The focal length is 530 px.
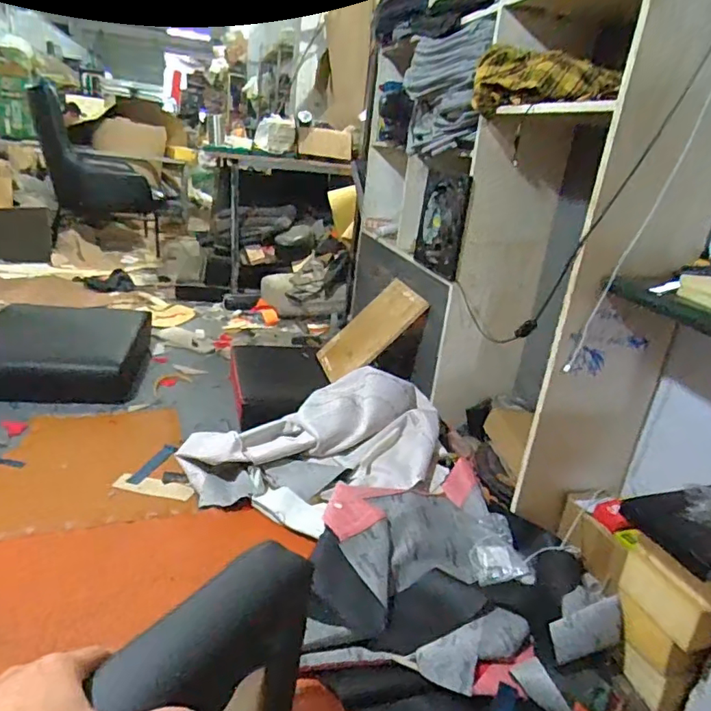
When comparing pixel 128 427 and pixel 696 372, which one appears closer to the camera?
pixel 696 372

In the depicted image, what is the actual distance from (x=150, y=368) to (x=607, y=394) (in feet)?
5.072

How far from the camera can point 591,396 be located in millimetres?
1187

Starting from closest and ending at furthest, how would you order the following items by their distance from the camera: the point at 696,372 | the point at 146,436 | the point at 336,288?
the point at 696,372, the point at 146,436, the point at 336,288

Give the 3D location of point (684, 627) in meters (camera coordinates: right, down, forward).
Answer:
(0.531, 0.440, 0.861)

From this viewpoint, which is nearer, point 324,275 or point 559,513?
point 559,513

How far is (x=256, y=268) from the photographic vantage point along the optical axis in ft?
8.943

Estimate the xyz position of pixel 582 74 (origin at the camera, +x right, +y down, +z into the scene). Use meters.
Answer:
(0.549, -0.680, 1.291)

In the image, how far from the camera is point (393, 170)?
2258 millimetres

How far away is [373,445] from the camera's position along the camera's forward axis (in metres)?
1.469

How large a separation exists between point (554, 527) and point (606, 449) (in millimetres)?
222

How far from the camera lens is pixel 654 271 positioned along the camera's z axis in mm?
1168

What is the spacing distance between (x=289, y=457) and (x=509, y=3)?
1.293 metres

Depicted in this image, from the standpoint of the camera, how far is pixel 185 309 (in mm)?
2631

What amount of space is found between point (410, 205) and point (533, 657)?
141.3 cm

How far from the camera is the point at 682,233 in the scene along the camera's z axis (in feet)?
3.748

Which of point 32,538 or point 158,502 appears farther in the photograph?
point 158,502

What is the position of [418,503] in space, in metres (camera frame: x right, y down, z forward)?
(0.153, 0.359, 1.291)

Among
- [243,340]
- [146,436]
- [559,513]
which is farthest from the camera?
[243,340]

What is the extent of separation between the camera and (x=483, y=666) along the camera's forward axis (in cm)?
93.7

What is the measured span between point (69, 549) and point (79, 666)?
0.938 meters

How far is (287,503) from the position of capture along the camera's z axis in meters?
1.293

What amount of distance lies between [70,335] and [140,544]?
3.158 ft
